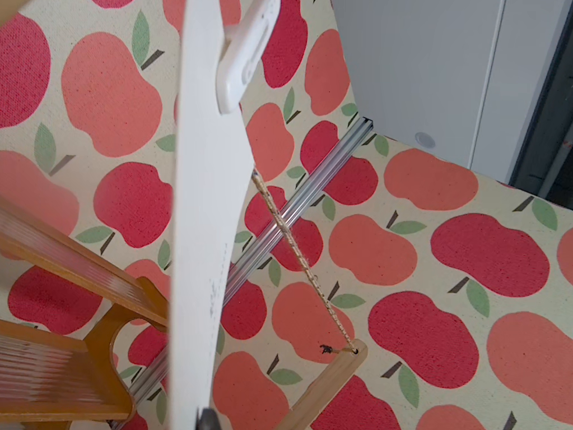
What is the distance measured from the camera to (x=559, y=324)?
2.549 ft

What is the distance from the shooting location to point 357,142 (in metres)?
1.043

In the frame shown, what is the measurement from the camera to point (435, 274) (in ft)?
2.816

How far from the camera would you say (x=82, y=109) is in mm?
469

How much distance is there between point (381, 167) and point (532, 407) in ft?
1.679

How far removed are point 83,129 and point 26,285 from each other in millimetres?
253

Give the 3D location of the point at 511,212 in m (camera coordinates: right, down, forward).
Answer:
(0.422, -0.005, 0.884)

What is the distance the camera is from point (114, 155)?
1.786 ft

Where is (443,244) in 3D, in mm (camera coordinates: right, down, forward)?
(303, 57, 884)

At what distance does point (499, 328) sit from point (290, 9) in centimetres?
65.8

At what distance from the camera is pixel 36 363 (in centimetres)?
42.0

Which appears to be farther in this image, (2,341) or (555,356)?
(555,356)

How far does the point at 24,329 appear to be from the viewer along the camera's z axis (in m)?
0.442

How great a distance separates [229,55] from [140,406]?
3.102ft

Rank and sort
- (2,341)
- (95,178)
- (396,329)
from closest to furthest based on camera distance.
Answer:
1. (2,341)
2. (95,178)
3. (396,329)

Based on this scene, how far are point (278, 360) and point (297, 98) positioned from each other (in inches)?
21.10

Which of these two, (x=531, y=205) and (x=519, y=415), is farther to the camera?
(x=531, y=205)

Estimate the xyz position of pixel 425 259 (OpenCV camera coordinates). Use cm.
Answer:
(26.9, 8.7, 87.7)

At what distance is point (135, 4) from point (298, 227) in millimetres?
630

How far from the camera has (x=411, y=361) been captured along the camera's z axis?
79.2cm

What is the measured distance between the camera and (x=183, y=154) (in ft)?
0.226

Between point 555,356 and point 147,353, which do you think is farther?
point 147,353

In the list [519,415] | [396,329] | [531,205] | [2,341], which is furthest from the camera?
[531,205]
